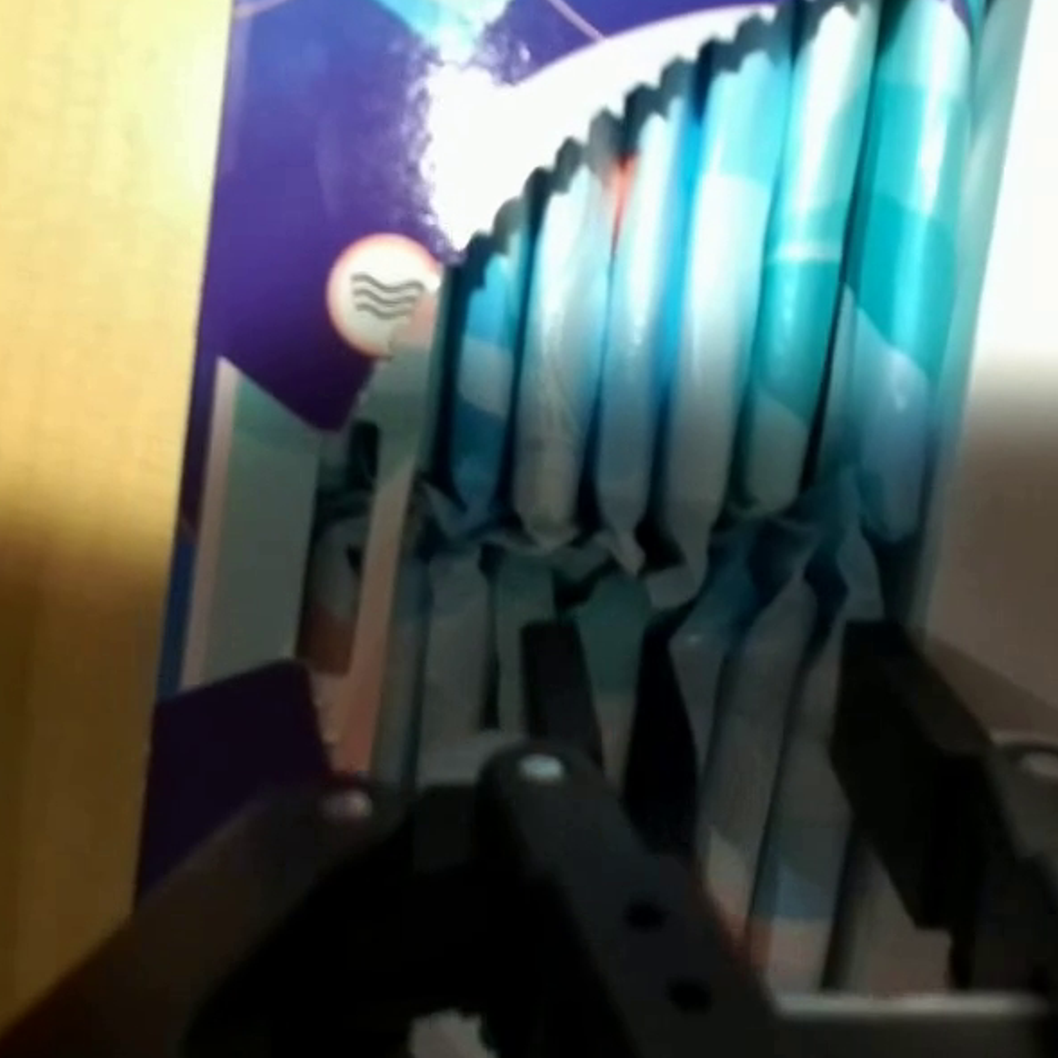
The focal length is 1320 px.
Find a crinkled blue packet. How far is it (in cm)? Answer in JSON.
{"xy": [566, 315], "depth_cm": 16.5}
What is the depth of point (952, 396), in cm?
16.1
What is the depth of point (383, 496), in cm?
16.8
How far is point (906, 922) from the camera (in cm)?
17.3
